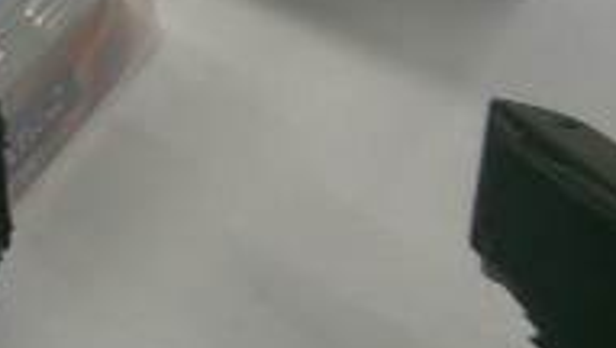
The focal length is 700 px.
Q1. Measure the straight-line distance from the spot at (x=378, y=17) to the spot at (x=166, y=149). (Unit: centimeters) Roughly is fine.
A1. ~7 centimeters

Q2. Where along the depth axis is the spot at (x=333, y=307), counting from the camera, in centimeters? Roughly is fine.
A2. ~16 centimeters

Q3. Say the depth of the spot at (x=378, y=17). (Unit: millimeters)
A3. ~191 millimeters

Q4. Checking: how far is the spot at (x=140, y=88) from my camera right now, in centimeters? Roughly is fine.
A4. ~18 centimeters

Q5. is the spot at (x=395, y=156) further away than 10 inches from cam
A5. nope

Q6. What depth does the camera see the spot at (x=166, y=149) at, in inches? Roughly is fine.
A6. ~7 inches

